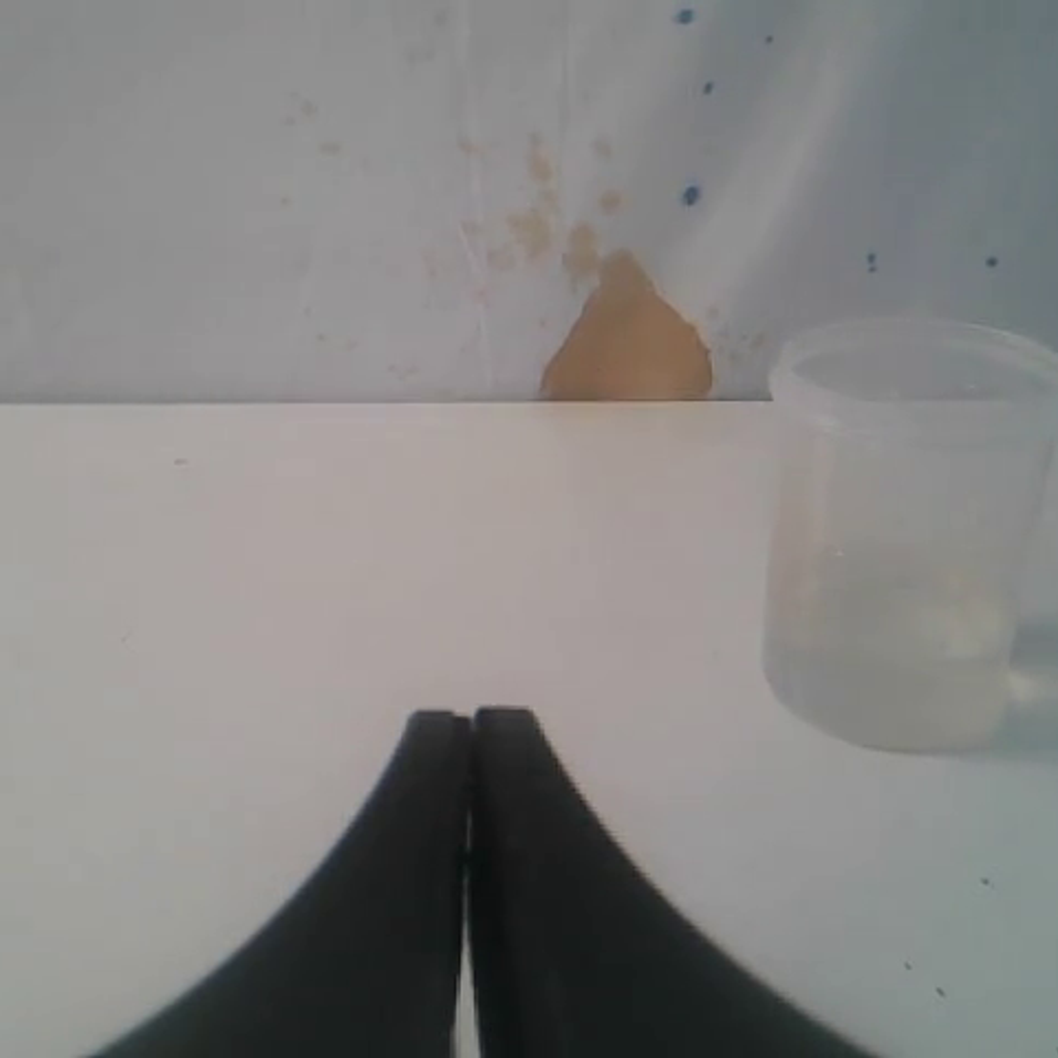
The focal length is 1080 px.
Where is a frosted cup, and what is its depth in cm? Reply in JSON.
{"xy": [907, 541], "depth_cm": 36.7}
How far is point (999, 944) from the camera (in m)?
0.33
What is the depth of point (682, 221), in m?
0.66
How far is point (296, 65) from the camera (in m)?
0.63
